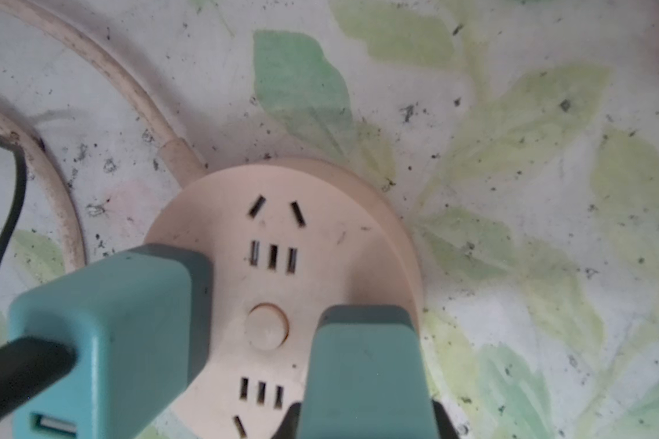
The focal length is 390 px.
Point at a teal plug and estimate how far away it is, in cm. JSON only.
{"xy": [128, 310], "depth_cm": 9.2}
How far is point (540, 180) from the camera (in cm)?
13.5
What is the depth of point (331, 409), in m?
0.071
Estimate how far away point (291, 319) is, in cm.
12.1
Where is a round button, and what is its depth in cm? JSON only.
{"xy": [267, 322], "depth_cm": 12.1}
